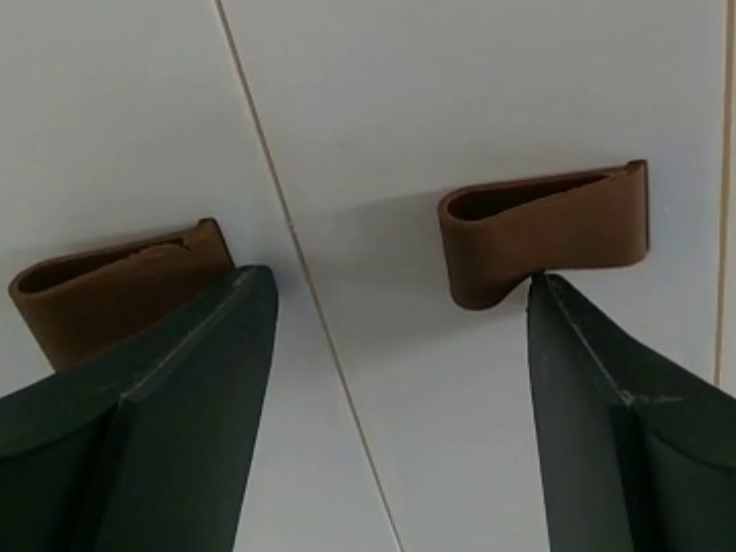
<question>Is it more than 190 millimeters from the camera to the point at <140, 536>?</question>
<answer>Nope.</answer>
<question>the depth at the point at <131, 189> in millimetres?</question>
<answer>~142 millimeters.</answer>
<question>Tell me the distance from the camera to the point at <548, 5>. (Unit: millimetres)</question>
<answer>~119 millimeters.</answer>
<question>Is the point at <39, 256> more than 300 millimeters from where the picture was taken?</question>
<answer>Nope.</answer>
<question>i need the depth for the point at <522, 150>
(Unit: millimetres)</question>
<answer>~134 millimeters.</answer>
